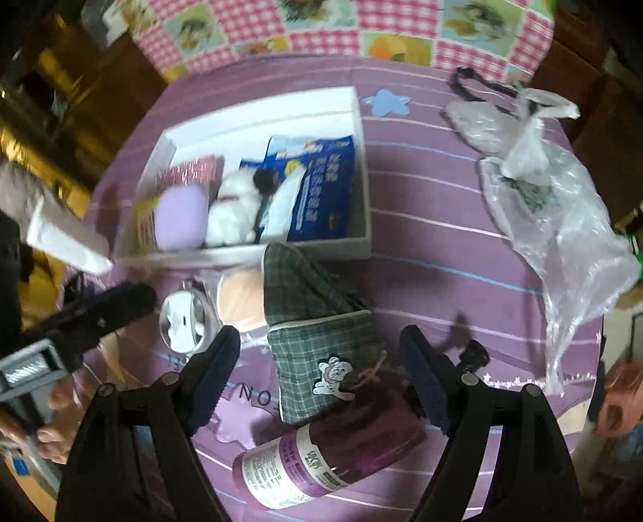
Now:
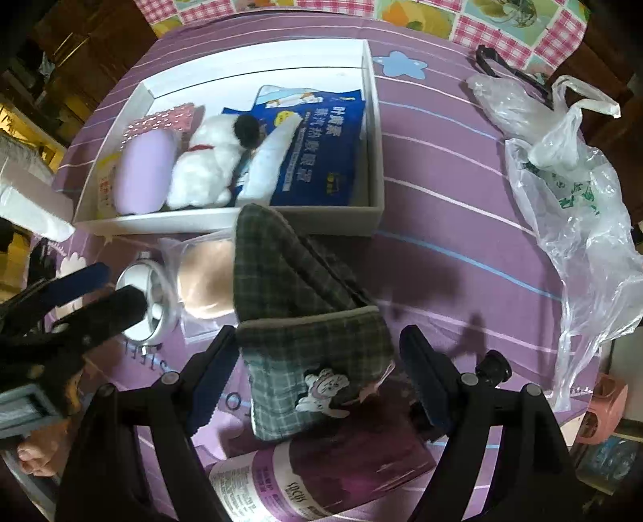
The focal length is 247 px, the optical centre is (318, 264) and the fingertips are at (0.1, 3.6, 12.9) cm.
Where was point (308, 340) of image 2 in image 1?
[318, 334]
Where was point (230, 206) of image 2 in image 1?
[256, 243]
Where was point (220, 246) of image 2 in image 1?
[251, 274]
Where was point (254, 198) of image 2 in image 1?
[274, 236]
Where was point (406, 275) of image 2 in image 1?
[398, 287]
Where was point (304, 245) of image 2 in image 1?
[313, 269]
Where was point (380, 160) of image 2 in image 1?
[367, 195]
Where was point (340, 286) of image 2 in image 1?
[341, 296]
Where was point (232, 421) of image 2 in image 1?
[264, 415]
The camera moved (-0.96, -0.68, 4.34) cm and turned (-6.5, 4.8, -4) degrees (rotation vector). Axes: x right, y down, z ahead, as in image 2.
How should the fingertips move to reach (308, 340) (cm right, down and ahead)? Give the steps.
In image 1: (318, 334)
Lens distortion: small
With the camera's turn undone = (318, 334) rotated by (6.5, -4.8, 4) degrees = (294, 304)
Shift in y = 304 − 340 = -36 px
Pixels from centre = 304 − 264 = 40 px
Depth = (focal length × move down − pixels from centre × move ahead) ÷ shift = (247 × (-0.68) − 40 × 4.34) ÷ (-36) = (-167.96 − 173.6) ÷ (-36) = -341.56 ÷ (-36) = 9.5 cm
Right of the camera = (x − centre x) × depth ÷ focal length = (308 − 318) × 9.5 ÷ 247 = -0.4 cm
Down from the camera = (y − centre y) × depth ÷ focal length = (340 − 264) × 9.5 ÷ 247 = 2.9 cm
From the fingertips = (right, down, depth) − fingertips = (-0.4, 2.9, 9.5) − (0.1, 3.6, 12.9) = (-0.5, -0.7, -3.4) cm
If I closed now, would that point be between the fingertips? maybe
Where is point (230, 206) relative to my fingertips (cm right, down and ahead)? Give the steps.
In image 1: (256, 243)
Lens distortion: small
With the camera's turn undone = (256, 243) rotated by (6.5, -4.8, 4) degrees = (235, 208)
Shift in x = 235 − 230 = 5 px, too small to triangulate
Estimated depth ≈ 15.0 cm
Right of the camera ≈ -5.7 cm
Down from the camera ≈ -3.8 cm
From the fingertips = (right, down, depth) − fingertips = (-5.7, -3.8, 15.0) − (0.1, 3.6, 12.9) = (-5.8, -7.4, 2.1) cm
If I closed now, would that point be between the fingertips? no
